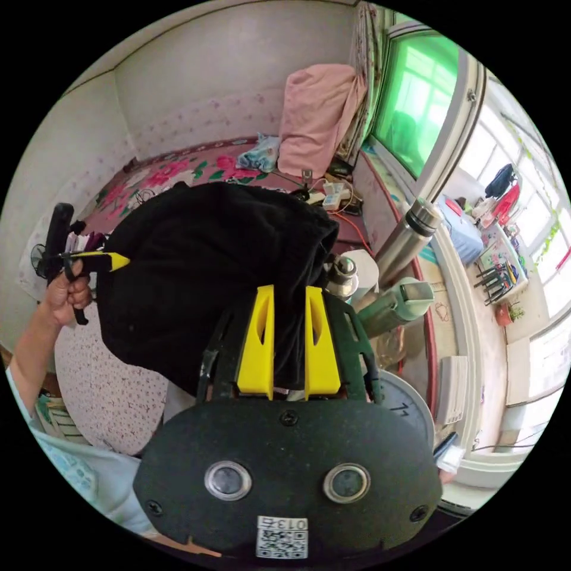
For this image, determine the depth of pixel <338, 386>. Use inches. Roughly 2.4 inches
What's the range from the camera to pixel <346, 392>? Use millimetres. Roughly 57 millimetres
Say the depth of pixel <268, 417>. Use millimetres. Roughly 45 millimetres
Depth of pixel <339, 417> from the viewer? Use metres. Roughly 0.044 metres
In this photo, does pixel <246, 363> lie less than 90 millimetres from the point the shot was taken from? Yes
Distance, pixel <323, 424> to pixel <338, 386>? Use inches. Roughly 0.8 inches
